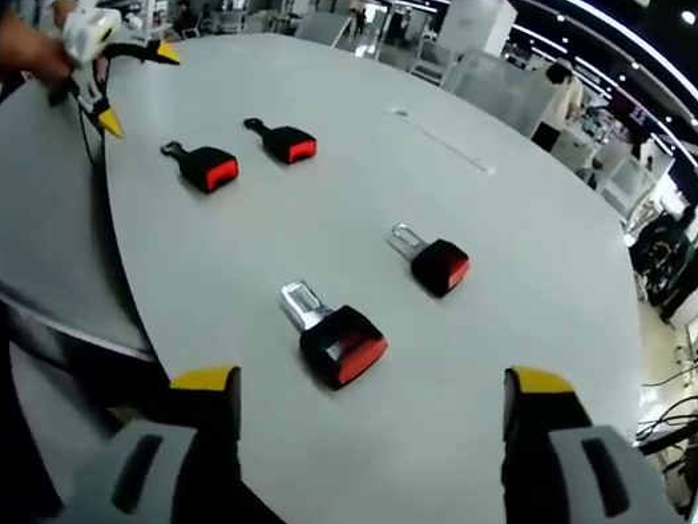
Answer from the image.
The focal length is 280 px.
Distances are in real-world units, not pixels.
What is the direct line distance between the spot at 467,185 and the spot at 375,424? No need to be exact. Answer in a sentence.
It comes to 39 centimetres.

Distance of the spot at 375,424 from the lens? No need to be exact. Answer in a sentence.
Its depth is about 17 centimetres.

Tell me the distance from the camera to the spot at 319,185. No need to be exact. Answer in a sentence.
Its depth is about 33 centimetres.

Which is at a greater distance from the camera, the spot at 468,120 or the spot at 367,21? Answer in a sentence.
I think the spot at 367,21.

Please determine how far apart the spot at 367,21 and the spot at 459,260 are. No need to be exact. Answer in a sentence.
I get 621 centimetres.

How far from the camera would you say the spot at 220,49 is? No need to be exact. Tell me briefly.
Looks like 83 centimetres.

